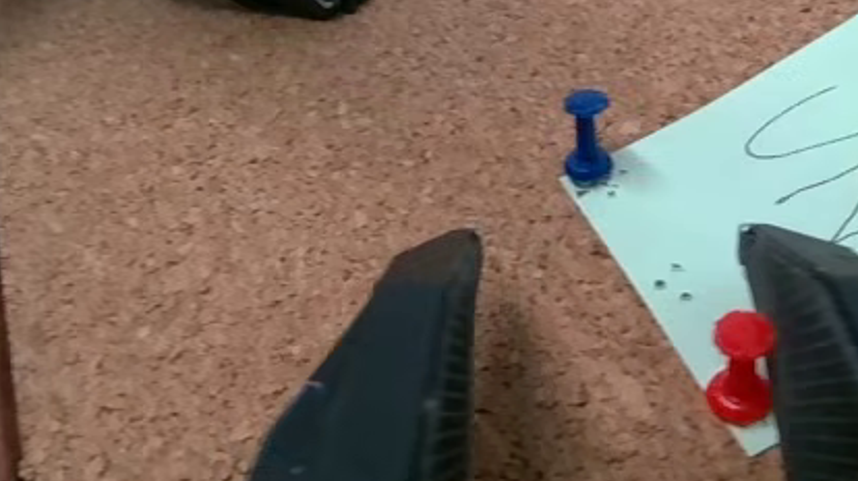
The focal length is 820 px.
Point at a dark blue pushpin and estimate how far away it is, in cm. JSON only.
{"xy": [589, 164], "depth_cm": 12.6}
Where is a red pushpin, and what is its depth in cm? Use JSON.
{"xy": [745, 334], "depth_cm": 8.9}
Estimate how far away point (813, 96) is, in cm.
13.3
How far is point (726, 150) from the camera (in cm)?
12.8
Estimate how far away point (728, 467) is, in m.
0.095
